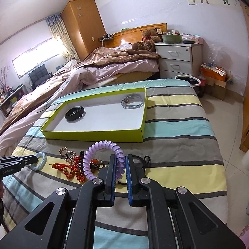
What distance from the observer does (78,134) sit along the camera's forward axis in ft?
0.75

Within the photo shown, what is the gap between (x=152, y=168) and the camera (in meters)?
0.17

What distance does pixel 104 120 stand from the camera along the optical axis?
28.1cm

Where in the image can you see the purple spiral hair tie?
(101, 159)

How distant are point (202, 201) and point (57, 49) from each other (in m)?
3.34

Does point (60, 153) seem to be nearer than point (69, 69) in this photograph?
Yes

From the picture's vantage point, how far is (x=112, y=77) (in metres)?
0.93

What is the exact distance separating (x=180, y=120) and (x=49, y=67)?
3073 mm

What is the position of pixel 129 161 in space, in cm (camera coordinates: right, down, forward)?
(0.5, 3.4, 10.6)

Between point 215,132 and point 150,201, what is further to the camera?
point 215,132

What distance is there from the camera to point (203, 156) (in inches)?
5.98

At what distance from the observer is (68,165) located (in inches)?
7.98

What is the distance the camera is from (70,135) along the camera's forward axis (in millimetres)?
239

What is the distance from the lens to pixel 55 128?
31.4cm

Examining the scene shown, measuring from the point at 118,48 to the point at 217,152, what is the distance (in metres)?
1.97

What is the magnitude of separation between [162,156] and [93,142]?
5.47 inches

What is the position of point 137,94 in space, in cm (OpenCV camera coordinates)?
(3.5, -8.0, 30.6)

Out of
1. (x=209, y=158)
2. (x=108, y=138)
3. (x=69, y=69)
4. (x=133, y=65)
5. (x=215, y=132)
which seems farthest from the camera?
(x=69, y=69)
